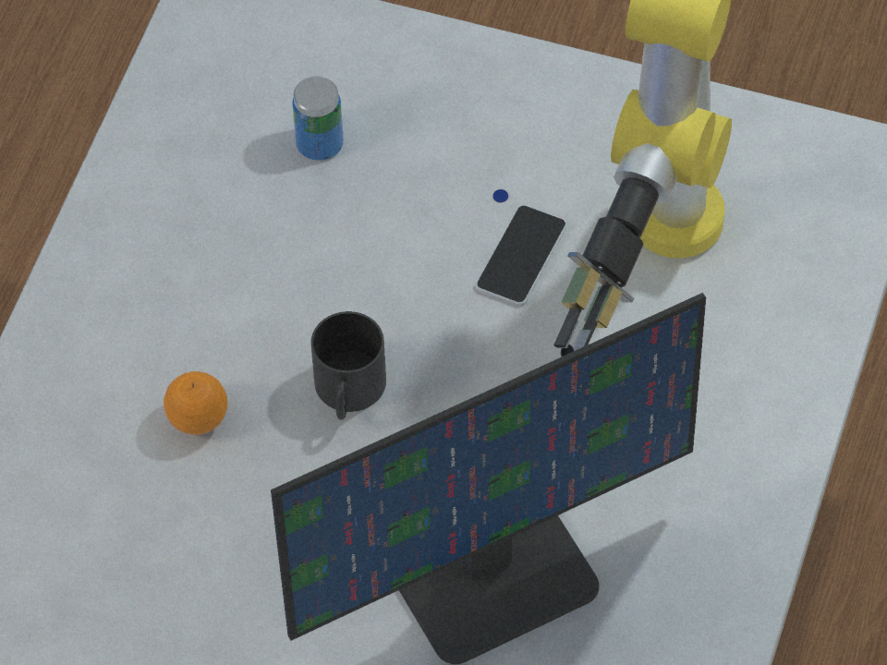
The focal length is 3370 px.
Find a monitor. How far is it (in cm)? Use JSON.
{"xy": [491, 492], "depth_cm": 392.5}
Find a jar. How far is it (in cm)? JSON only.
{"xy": [318, 118], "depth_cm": 438.6}
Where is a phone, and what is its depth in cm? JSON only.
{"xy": [521, 255], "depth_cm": 436.5}
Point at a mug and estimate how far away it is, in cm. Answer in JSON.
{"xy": [348, 362], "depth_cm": 428.3}
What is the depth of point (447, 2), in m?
5.588
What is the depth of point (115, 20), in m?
5.579
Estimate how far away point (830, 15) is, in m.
5.559
